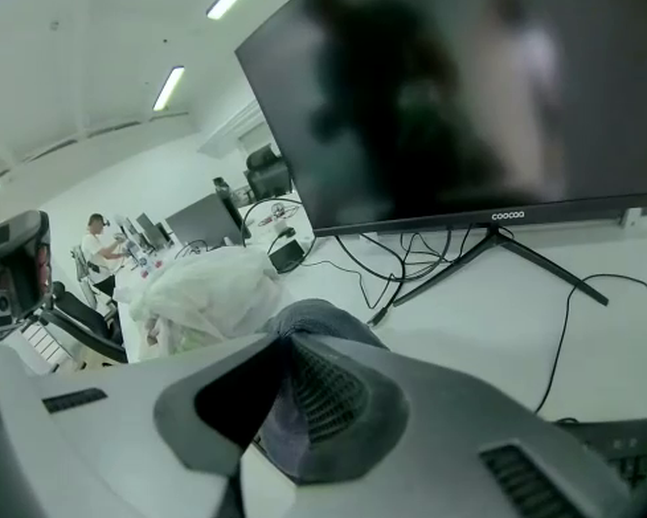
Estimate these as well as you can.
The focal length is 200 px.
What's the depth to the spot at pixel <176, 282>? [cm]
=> Roughly 27.8 centimeters.
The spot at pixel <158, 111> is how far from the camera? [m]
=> Roughly 2.814 meters.
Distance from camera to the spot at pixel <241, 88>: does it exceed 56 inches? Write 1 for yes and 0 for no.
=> 1
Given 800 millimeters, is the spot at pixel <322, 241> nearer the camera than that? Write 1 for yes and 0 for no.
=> 1
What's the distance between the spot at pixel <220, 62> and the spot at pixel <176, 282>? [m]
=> Roughly 4.532 meters.
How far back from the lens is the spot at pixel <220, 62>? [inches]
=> Roughly 93.3 inches.
